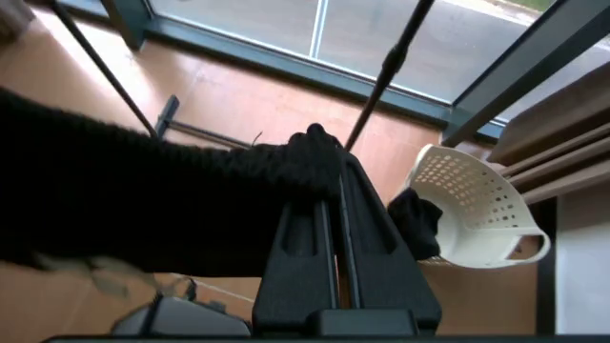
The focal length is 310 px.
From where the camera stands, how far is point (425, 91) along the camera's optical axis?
1.43 m

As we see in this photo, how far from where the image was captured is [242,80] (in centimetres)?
129.9

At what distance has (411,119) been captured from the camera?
4.431 feet

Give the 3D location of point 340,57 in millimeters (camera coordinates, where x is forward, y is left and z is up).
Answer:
(1408, -169, 516)

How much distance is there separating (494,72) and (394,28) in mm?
404

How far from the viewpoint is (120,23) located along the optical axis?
119.7 centimetres

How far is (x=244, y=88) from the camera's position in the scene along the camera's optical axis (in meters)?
1.29

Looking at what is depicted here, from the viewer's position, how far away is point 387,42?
1.26 m

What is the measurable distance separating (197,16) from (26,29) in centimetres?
69.5

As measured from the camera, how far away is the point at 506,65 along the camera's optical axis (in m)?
1.04

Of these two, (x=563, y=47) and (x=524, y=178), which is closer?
(x=563, y=47)

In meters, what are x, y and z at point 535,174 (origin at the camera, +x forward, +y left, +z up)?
(1.087, -0.828, -0.018)

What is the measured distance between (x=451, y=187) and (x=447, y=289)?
0.38m

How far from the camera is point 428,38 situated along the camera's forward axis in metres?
1.19

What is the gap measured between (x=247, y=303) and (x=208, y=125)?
68.8 centimetres

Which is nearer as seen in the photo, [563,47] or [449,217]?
[563,47]

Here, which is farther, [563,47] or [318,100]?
[318,100]

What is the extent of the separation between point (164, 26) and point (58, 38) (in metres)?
0.42

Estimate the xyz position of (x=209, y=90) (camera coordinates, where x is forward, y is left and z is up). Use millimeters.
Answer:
(1268, 391, 327)

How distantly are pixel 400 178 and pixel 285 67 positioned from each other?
692 mm

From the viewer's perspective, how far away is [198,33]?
136.2 centimetres
